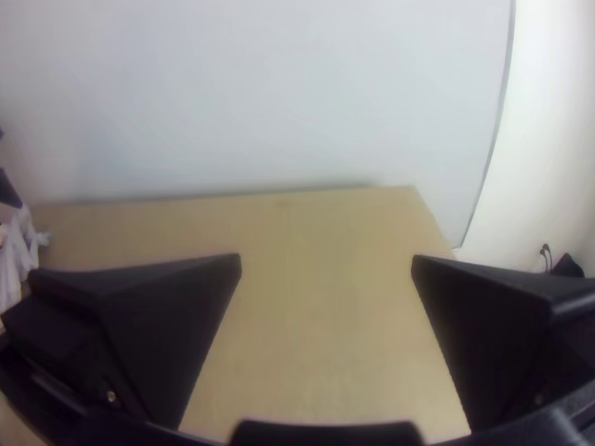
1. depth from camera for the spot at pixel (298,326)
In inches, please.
15.4
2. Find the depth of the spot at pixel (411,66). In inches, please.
21.4
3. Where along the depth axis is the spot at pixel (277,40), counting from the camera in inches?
20.5
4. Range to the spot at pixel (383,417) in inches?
10.8
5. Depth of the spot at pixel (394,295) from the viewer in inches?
16.3
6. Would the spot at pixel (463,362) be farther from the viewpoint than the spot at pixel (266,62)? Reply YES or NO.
NO
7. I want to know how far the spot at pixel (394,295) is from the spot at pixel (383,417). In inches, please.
7.7
